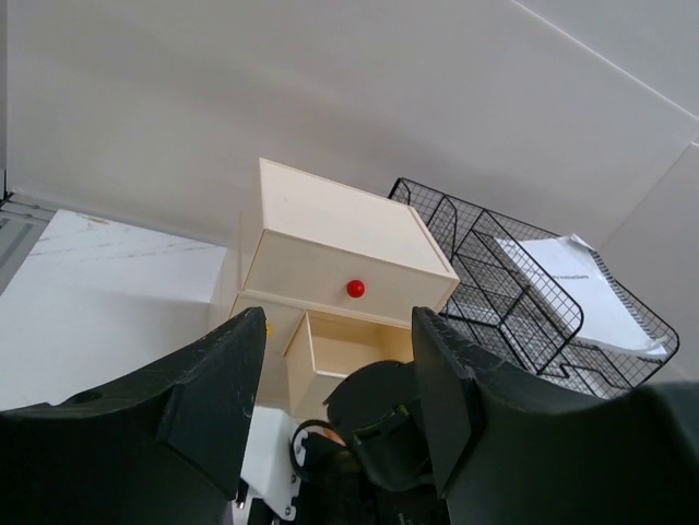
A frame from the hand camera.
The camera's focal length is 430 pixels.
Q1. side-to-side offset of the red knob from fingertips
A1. Right 0.4 inches.

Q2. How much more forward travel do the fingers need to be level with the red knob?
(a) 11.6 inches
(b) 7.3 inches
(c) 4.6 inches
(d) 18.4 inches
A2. b

